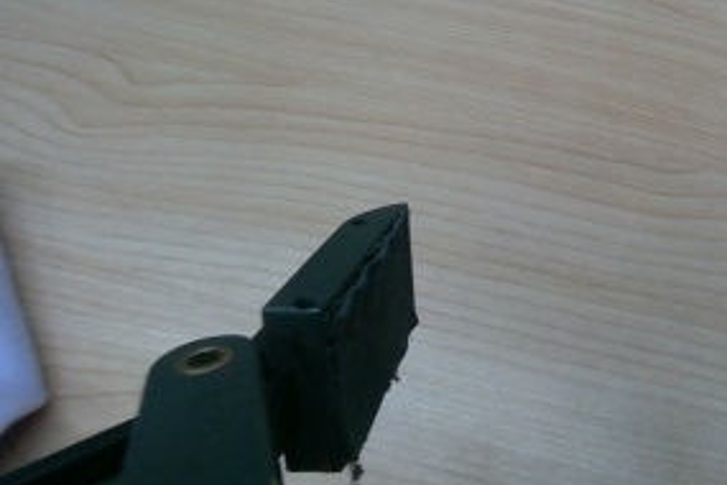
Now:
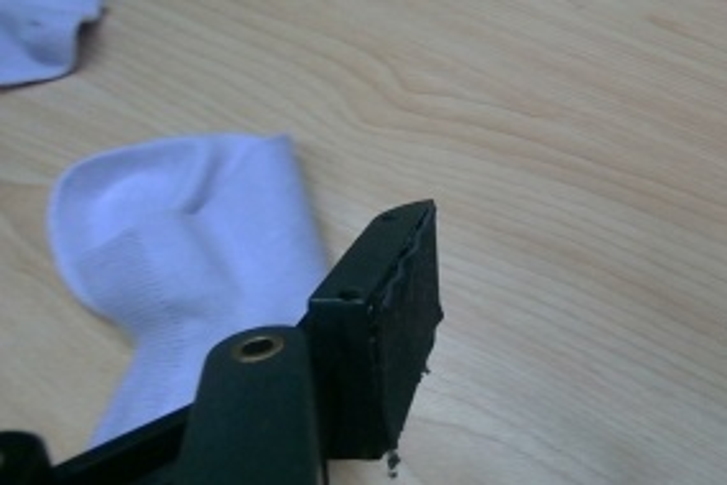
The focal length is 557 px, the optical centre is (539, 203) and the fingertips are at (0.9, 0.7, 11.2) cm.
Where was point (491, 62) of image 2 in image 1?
[232, 39]
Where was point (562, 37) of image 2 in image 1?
[313, 0]
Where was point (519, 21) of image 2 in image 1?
out of view
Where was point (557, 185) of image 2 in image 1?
[298, 149]
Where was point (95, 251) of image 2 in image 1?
out of view
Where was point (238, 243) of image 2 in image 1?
out of view
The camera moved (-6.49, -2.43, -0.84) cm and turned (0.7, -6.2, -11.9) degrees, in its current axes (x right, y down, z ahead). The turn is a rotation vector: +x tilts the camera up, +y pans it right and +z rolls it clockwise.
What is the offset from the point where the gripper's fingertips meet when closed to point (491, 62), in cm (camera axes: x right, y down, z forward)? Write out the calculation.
In image 1: (232, 39)
Lens distortion: small
Corrected for the turn = (232, 39) rotated by (-0.7, 6.2, 11.9) degrees = (344, 3)
Shift in x = 344 − 491 = -147 px
Pixels from centre = 344 − 539 = -195 px
Depth = (focal length × move right − pixels from centre × move ahead) / shift = (557 × (-6.49) − (-195) × (-0.84)) / (-147) = (-3614.93 − 163.8) / (-147) = -3778.73 / (-147) = 25.7 cm
Right of the camera = (x − centre x) × depth / focal length = (491 − 539) × 25.7 / 557 = -2.2 cm
Down from the camera = (y − centre y) × depth / focal length = (62 − 203) × 25.7 / 557 = -6.5 cm
Offset = (right, down, depth) − fingertips = (-2.2, -6.5, 25.7) − (0.9, 0.7, 11.2) = (-3.1, -7.2, 14.5) cm
Between the fingers? no
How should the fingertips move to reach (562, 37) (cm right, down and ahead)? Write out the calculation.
In image 1: (313, 0)
Lens distortion: small
Corrected for the turn = (313, 0) rotated by (-0.7, 6.2, 11.9) degrees = (425, -20)
Shift in x = 425 − 562 = -137 px
Pixels from centre = 425 − 539 = -114 px
Depth = (focal length × move right − pixels from centre × move ahead) / shift = (557 × (-6.49) − (-114) × (-0.84)) / (-137) = (-3614.93 − 95.76) / (-137) = -3710.69 / (-137) = 27.1 cm
Right of the camera = (x − centre x) × depth / focal length = (562 − 539) × 27.1 / 557 = 1.1 cm
Down from the camera = (y − centre y) × depth / focal length = (37 − 203) × 27.1 / 557 = -8.1 cm
Offset = (right, down, depth) − fingertips = (1.1, -8.1, 27.1) − (0.9, 0.7, 11.2) = (0.2, -8.8, 15.9) cm
Between the fingers? no
